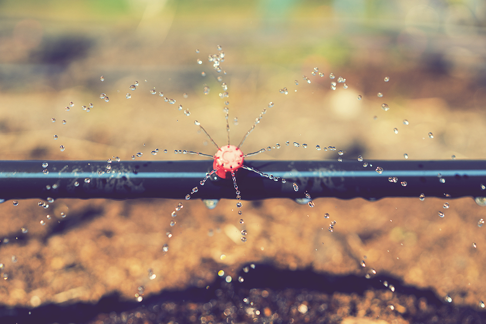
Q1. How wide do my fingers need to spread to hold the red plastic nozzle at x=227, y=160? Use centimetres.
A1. I'd put it at 1.3 centimetres.

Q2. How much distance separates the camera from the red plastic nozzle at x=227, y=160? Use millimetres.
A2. I'd estimate 169 millimetres.

